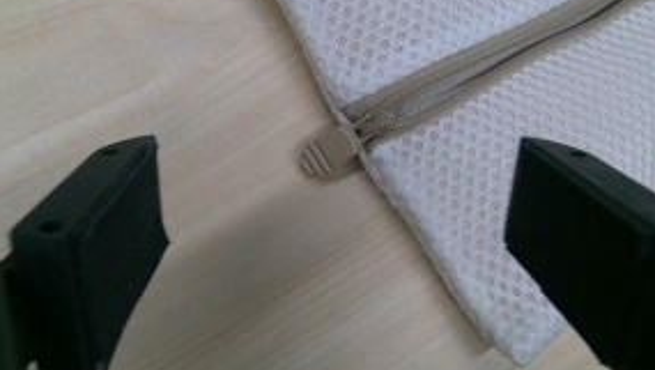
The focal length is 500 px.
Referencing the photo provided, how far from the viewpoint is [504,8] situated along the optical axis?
16.7cm

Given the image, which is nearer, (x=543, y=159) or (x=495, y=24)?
(x=543, y=159)

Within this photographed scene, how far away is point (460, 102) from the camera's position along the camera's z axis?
0.16 meters

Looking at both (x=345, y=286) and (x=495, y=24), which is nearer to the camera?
(x=345, y=286)

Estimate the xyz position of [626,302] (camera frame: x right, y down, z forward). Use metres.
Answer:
(0.043, 0.017, 0.075)

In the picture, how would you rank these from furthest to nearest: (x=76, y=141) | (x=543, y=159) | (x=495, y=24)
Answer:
(x=495, y=24) → (x=76, y=141) → (x=543, y=159)

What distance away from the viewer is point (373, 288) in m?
0.14

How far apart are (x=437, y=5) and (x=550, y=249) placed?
0.10 meters

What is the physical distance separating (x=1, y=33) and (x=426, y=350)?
0.15 meters

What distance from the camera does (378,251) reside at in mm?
145

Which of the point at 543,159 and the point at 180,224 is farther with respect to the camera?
the point at 180,224

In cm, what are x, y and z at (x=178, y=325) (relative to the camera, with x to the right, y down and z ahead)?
(-4.0, 3.7, 13.1)

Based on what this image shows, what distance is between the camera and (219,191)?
138mm

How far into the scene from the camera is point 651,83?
0.17 meters

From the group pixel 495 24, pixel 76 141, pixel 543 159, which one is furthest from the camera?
pixel 495 24

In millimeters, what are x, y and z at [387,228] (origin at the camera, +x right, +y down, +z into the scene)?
(17, 13, 146)

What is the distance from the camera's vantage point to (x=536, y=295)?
0.497ft

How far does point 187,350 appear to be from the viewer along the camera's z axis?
130mm

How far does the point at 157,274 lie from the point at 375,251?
0.06 m

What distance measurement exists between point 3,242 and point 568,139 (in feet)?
0.55

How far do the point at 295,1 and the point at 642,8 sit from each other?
12.4 centimetres

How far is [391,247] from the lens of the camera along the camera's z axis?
146 millimetres

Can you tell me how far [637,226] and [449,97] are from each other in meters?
0.09
